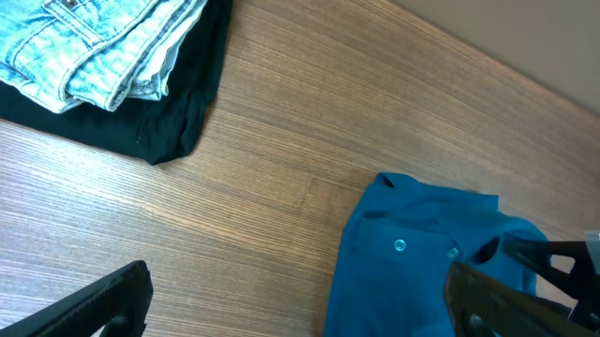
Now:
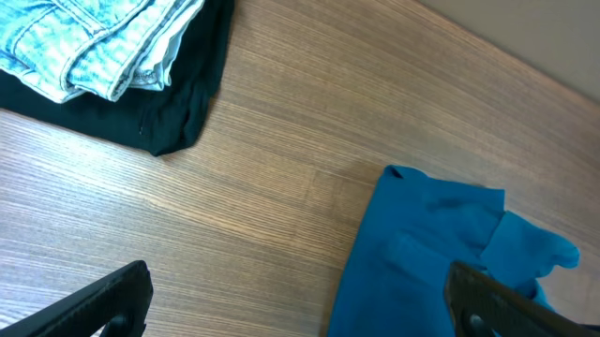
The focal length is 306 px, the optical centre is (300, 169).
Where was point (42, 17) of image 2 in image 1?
[42, 29]
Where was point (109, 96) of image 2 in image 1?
[107, 107]
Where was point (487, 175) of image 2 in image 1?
[481, 181]
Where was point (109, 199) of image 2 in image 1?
[106, 208]
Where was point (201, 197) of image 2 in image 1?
[198, 205]
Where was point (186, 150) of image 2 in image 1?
[183, 158]
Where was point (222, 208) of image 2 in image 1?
[219, 216]
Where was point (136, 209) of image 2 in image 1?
[133, 217]
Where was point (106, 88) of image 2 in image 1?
[104, 98]
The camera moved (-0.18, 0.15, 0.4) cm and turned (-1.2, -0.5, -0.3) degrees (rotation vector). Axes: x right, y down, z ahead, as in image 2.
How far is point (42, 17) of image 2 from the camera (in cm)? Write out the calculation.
Match in image 1: (42, 29)
Lens distortion: small
With the camera's turn undone = (42, 29) rotated by (1.2, 0.5, 0.3) degrees = (45, 21)
Shift in y = 21 − 17 = 4 px, too small to triangulate
Depth by eye ≈ 23.1 cm
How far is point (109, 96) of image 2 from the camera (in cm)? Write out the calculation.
Match in image 1: (107, 107)
Lens distortion: small
With the camera's turn undone = (107, 107) rotated by (1.2, 0.5, 0.3) degrees = (110, 100)
Shift in y = 100 − 96 = 4 px, too small to triangulate
Depth by eye ≈ 24.4 cm
